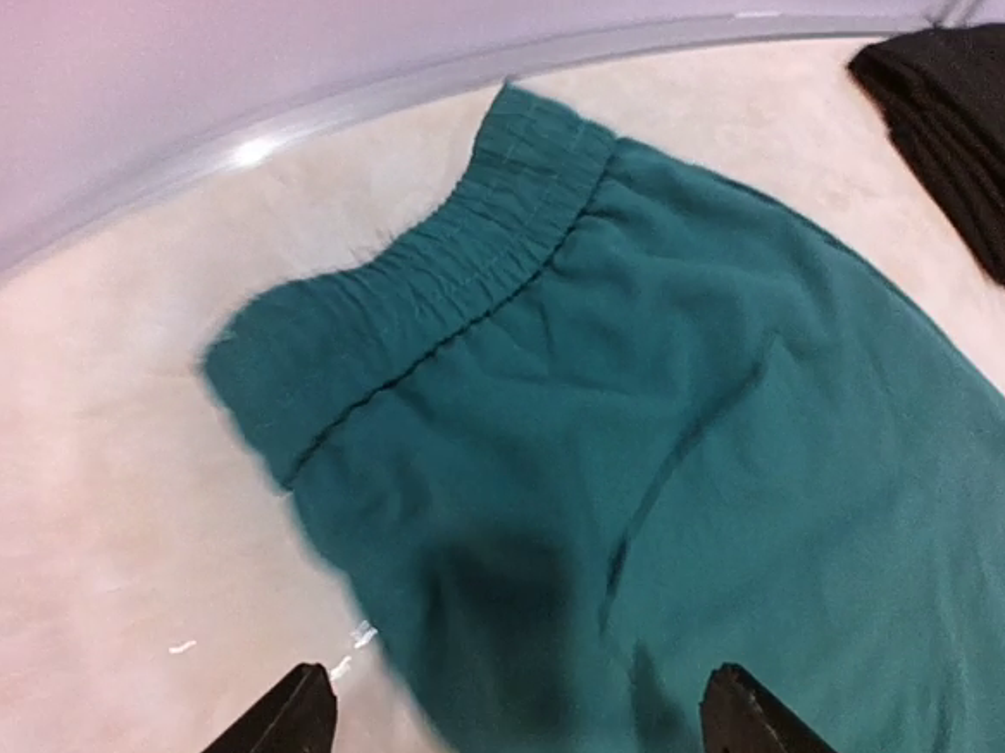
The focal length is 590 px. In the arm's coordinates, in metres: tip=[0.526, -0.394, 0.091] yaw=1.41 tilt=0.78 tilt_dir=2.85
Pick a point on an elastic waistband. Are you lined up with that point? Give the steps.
Elastic waistband: pixel (331, 338)
Going straight down, the gripper lands at: (487, 658)
Offset right in the image ≈ -0.054 m
Offset up in the image ≈ 0.101 m
Image right, in the arm's axes = (cos(yaw), sin(yaw)) = (cos(1.41), sin(1.41)) = (0.160, 0.987)
Image up, in the arm's axes = (-sin(yaw), cos(yaw)) = (-0.987, 0.160)
Move = offset right × image right + offset up × image up = -0.054 × (0.160, 0.987) + 0.101 × (-0.987, 0.160) = (-0.108, -0.037) m
New position = tip + move = (0.526, -0.394) + (-0.108, -0.037) = (0.418, -0.431) m
Distance to move = √((-0.108)² + (-0.037)²) = 0.114 m
Lined up (within 0.02 m)? 0.114 ≥ 0.02, so no
